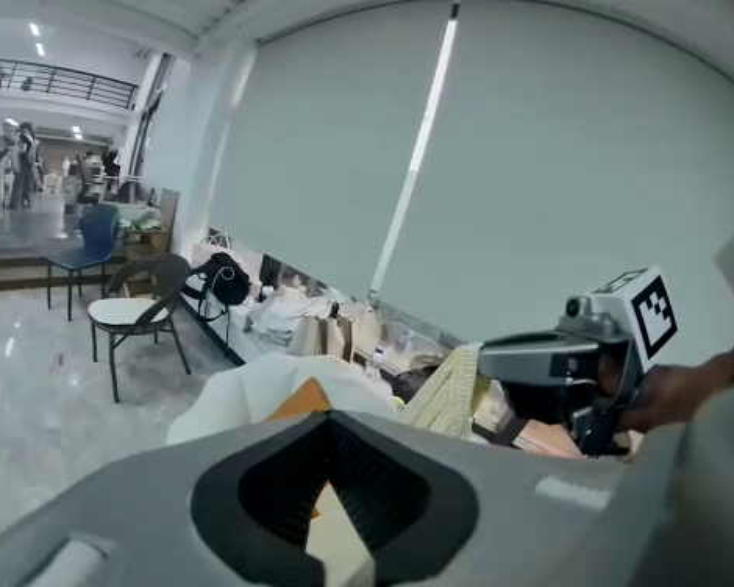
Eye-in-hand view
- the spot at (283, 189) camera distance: 136.3 cm
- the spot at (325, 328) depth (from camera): 108.8 cm
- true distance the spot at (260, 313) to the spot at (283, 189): 79.7 cm
